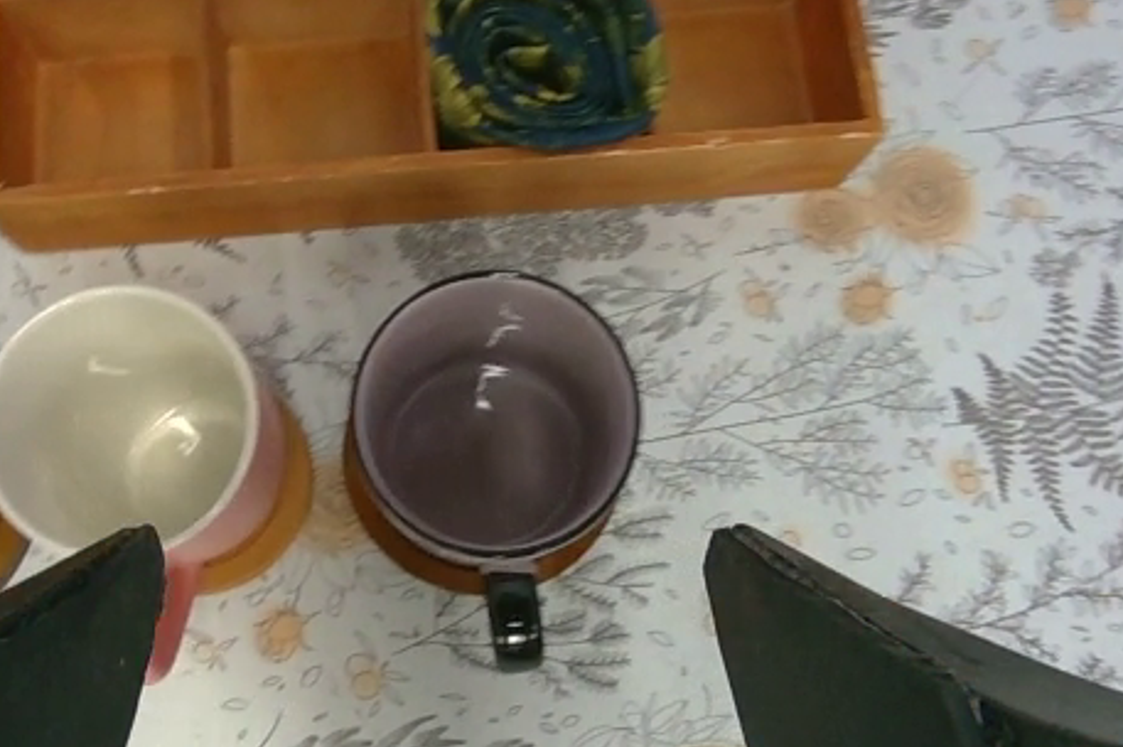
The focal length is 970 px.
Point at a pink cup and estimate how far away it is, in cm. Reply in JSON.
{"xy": [126, 414], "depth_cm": 35.8}
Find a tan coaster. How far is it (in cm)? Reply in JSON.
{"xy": [443, 581], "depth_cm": 36.8}
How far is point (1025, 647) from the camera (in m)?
0.371
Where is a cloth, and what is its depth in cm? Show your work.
Pixel: (546, 45)
Edge pixels: (431, 40), (656, 22)
Size in the image = √((656 - 431)² + (40 - 22)²) = 226 px
True size ≈ 8.2 cm
Depth = focal length · true size / size in the image = 970 · 8.2 / 226 = 35.2 cm
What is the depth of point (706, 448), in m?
0.386
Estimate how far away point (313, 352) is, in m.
0.393
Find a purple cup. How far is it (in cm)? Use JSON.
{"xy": [497, 414], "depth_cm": 37.5}
